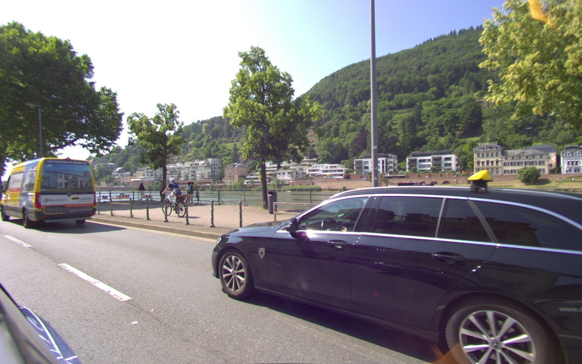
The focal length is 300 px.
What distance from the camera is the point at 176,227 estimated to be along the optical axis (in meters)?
10.4

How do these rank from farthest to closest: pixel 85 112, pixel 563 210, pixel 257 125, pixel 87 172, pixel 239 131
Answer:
pixel 85 112, pixel 239 131, pixel 257 125, pixel 87 172, pixel 563 210

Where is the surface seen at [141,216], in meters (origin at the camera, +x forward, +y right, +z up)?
(14.31, -6.87, -1.63)

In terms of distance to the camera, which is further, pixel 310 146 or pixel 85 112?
pixel 85 112

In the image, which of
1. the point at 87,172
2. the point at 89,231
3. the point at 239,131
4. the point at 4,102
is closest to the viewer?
the point at 89,231

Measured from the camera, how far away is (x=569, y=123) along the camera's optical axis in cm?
732

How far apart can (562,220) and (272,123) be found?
461 inches

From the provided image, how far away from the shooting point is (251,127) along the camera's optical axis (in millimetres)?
13726

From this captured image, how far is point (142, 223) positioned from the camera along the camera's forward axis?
1163cm

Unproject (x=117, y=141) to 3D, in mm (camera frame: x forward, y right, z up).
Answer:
(30246, -16882, 3824)

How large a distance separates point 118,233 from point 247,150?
24.2 feet

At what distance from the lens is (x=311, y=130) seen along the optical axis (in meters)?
14.5

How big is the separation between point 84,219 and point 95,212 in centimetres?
115

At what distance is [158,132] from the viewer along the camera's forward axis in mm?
24279

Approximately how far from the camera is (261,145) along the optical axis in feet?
50.0

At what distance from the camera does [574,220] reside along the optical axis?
7.10 ft

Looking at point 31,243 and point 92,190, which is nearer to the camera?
point 31,243

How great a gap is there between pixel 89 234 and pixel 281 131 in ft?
27.4

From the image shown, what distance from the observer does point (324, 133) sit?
47.4 feet

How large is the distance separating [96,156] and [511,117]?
3297cm

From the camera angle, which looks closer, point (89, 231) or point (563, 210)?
point (563, 210)

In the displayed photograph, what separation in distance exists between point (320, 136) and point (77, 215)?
1044 centimetres

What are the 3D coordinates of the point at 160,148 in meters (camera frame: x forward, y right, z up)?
(24.82, -10.30, 2.62)
